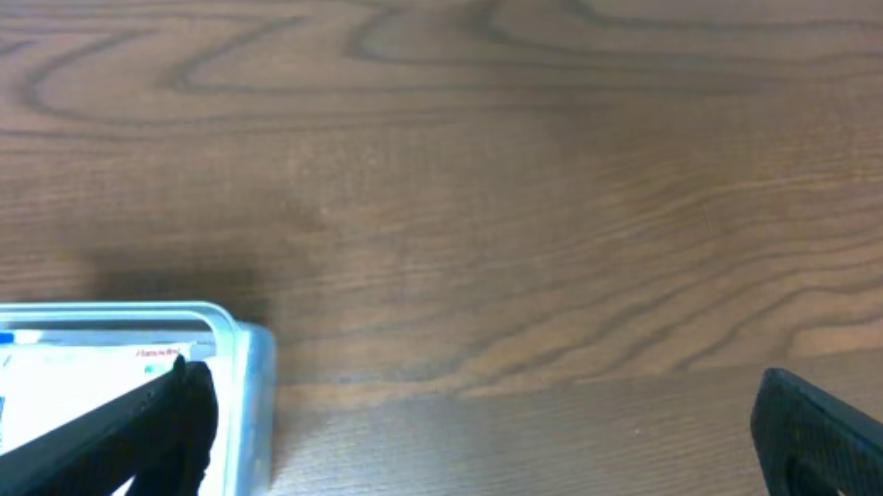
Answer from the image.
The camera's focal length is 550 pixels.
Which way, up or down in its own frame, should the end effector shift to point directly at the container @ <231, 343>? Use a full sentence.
In the gripper's own frame, pointing straight at the container @ <231, 343> requires the gripper to move down.
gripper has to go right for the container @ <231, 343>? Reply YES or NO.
NO
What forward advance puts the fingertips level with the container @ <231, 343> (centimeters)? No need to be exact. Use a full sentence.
Depth-wise, along the approach, the container @ <231, 343> lies in front of the fingers by 18cm.
